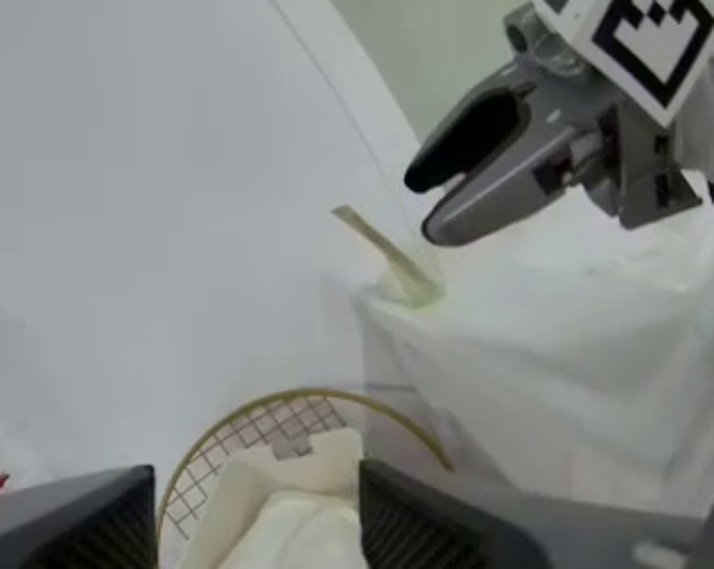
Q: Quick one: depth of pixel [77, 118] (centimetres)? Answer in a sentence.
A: The distance from the camera to pixel [77, 118] comes out to 42.3 centimeters.
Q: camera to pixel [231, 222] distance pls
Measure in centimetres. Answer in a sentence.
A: Pixel [231, 222] has a depth from the camera of 54.5 centimeters.
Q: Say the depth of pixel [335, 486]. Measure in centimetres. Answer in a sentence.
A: The camera sees pixel [335, 486] at a depth of 54.1 centimeters.
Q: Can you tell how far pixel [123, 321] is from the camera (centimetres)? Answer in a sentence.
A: In this image, the depth of pixel [123, 321] is roughly 50.8 centimeters.
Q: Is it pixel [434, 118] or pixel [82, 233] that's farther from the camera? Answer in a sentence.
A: Of pixel [434, 118] and pixel [82, 233], the one with the larger depth is pixel [434, 118].
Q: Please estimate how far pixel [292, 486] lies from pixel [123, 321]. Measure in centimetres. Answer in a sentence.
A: The Euclidean distance from pixel [292, 486] to pixel [123, 321] measures 43.6 centimeters.
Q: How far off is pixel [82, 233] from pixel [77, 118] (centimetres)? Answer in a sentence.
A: The estimated distance from pixel [82, 233] to pixel [77, 118] is 21.1 centimeters.
